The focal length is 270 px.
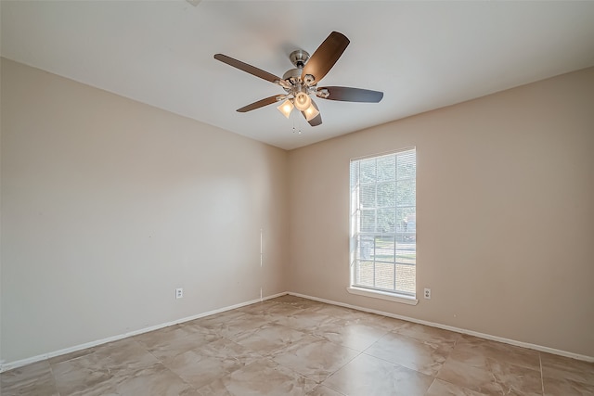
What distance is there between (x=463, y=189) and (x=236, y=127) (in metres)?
3.03

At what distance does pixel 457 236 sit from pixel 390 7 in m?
2.47

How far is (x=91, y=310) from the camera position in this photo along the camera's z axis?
8.93ft

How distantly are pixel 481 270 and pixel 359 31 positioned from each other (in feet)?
8.78

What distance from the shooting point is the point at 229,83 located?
2.73 m

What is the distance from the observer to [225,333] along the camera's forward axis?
3.06 m

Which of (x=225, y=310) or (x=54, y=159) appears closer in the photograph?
(x=54, y=159)

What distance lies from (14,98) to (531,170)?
482cm

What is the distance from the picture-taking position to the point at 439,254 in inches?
128

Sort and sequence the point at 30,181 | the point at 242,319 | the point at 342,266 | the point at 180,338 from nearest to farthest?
1. the point at 30,181
2. the point at 180,338
3. the point at 242,319
4. the point at 342,266

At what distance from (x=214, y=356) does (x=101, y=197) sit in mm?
1963

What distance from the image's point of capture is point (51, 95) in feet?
8.45

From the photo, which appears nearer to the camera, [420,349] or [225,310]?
[420,349]

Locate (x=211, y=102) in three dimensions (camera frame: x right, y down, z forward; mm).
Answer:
(-988, -1100, 3164)

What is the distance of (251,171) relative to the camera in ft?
14.5

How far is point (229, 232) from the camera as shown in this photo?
13.3ft

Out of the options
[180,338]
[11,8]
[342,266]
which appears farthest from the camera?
[342,266]

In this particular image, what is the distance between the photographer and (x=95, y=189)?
110 inches

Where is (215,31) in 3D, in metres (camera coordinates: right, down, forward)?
(-0.60, -1.23, 2.02)

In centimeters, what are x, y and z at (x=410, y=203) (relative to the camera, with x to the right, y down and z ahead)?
(147, 7, 355)

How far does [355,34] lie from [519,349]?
3207 mm

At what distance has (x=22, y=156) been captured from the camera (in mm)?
2426
